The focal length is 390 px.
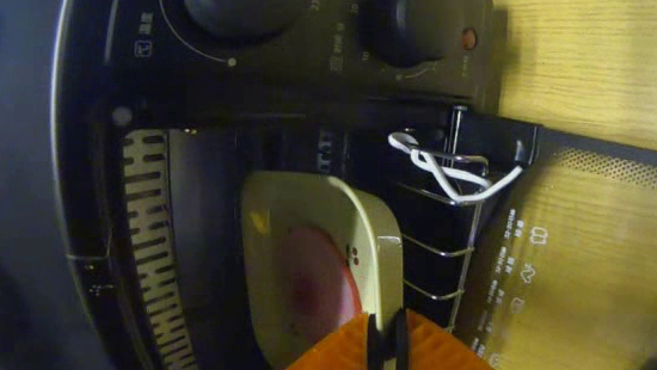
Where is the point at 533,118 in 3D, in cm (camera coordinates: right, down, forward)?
(10.2, -3.7, 16.9)

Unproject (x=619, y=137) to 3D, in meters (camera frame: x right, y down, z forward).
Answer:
(0.127, -0.022, 0.132)

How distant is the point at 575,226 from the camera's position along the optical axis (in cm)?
15.6

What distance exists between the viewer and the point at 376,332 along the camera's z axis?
0.410 feet

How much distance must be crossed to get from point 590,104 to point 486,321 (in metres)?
0.15

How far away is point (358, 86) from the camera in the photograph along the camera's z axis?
0.415ft

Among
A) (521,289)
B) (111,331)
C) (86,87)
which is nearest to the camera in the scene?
(86,87)

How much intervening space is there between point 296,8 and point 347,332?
0.12 meters

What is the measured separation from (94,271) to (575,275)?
20.0 cm

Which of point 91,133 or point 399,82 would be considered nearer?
point 91,133

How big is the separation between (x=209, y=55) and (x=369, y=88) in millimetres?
59

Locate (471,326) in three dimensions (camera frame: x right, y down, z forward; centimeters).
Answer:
(8.8, 10.5, 21.9)

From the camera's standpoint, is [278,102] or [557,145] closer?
[278,102]

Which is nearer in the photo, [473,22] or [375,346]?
[375,346]

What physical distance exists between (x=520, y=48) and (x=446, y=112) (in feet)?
0.20

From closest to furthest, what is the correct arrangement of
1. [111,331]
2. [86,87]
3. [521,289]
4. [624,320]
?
[86,87]
[111,331]
[624,320]
[521,289]

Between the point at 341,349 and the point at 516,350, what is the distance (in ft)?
0.47

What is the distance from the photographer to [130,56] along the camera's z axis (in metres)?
0.08

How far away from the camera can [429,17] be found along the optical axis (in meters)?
0.12

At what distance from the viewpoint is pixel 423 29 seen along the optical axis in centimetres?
11.8

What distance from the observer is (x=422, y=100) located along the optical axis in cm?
15.0

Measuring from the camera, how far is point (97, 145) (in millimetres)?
87

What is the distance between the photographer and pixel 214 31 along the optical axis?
0.09 m
